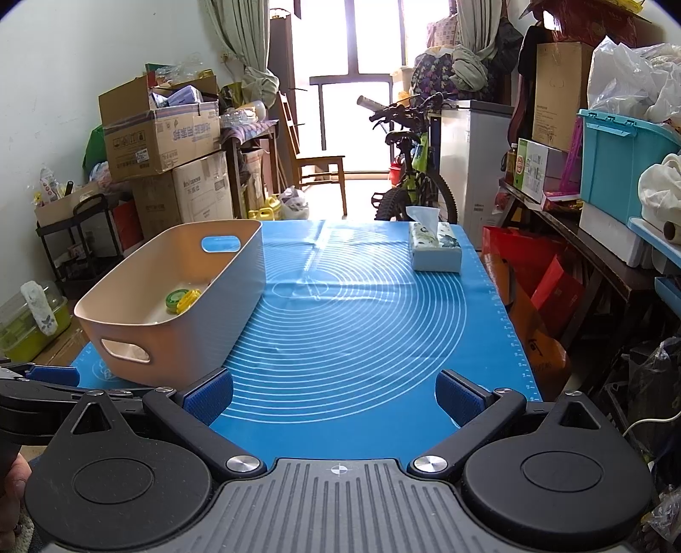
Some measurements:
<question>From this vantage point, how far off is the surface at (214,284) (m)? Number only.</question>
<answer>0.335</answer>
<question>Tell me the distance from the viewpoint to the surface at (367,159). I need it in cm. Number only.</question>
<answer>317.3</answer>
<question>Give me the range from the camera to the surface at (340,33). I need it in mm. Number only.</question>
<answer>2341</answer>
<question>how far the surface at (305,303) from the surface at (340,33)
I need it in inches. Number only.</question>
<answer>126.8</answer>
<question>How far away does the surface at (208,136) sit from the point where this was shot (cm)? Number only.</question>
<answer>113.6</answer>
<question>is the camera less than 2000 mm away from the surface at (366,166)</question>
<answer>No</answer>
